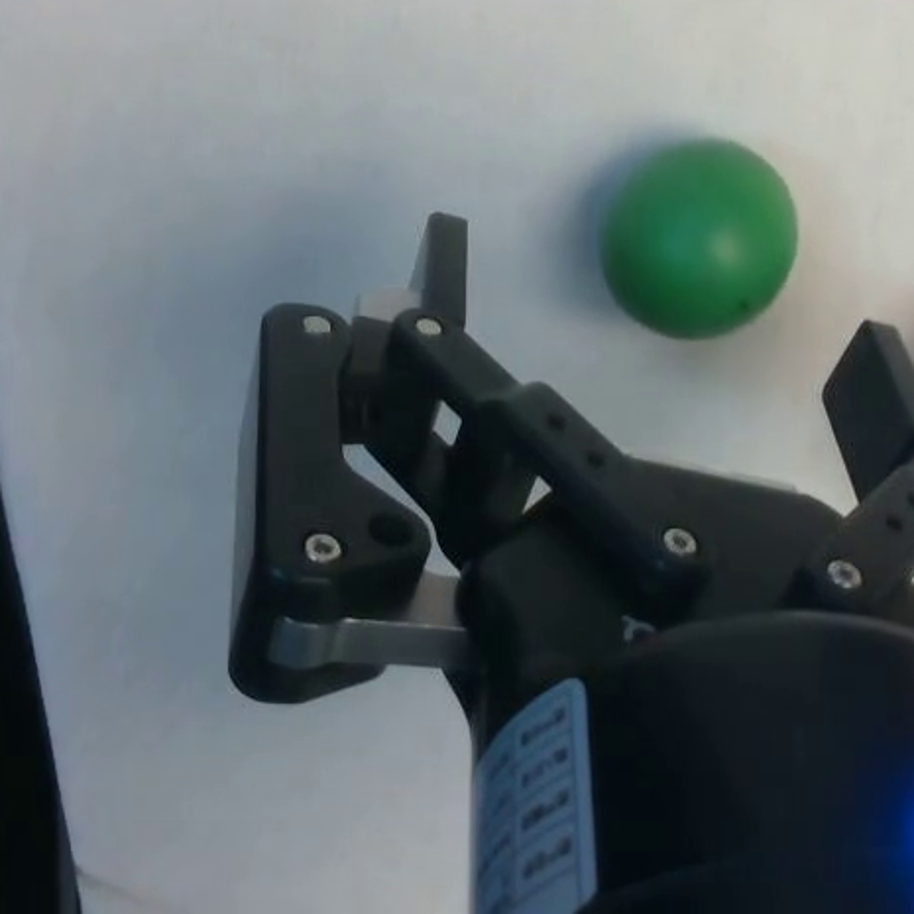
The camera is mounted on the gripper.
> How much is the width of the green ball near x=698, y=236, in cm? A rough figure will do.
4
